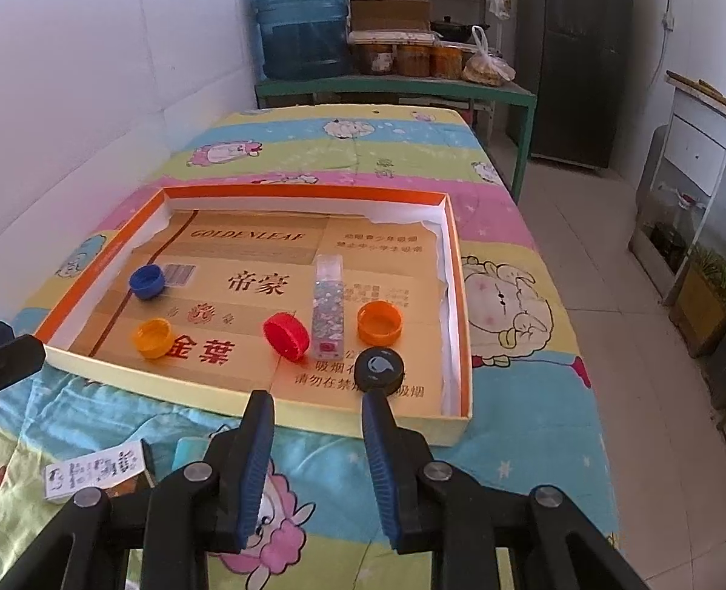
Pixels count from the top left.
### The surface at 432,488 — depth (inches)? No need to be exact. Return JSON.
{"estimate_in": 3}

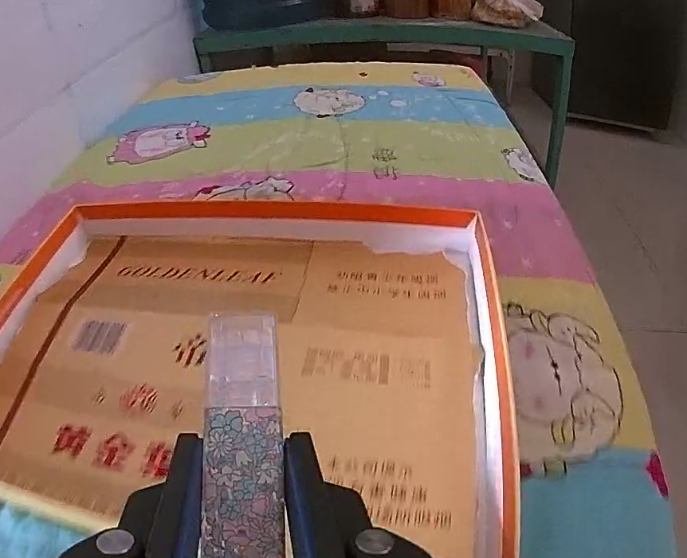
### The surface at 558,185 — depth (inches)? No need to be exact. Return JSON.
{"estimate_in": 58}

